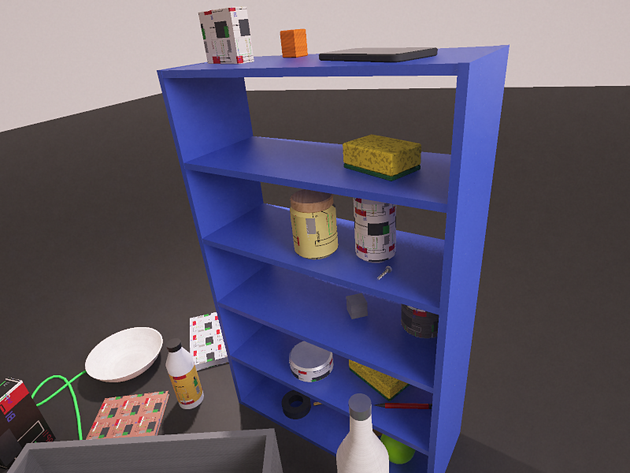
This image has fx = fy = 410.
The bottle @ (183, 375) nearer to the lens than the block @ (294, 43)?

No

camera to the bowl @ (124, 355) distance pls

I'd say 108.6 cm.

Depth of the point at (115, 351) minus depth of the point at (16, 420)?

Just about 29.3 cm.

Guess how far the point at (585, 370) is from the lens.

Roughly 92.2 cm.

